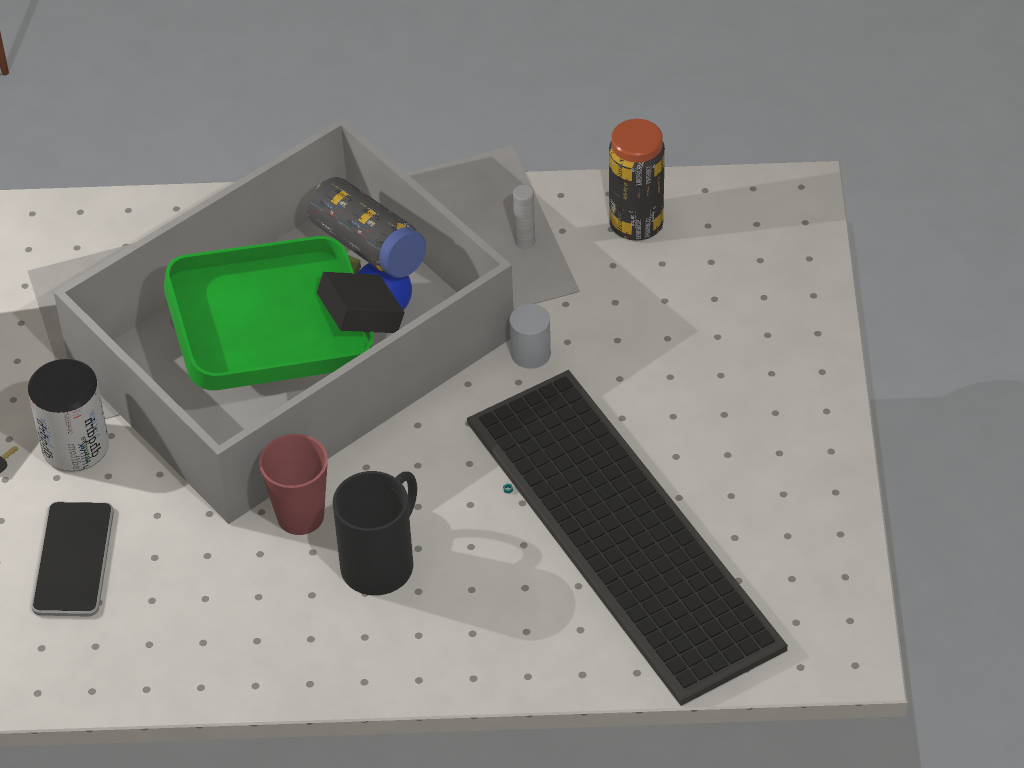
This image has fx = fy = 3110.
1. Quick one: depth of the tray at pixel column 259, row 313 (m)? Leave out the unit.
3.39
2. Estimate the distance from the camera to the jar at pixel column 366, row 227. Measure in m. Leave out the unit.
3.43
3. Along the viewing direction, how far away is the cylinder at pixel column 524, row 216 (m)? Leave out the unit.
3.53
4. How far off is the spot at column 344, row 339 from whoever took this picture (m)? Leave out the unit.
3.39
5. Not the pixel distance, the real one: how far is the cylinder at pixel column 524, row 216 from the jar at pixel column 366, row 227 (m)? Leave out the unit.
0.20
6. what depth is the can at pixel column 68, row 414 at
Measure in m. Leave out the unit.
3.30
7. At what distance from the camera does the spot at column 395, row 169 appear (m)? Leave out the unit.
3.49
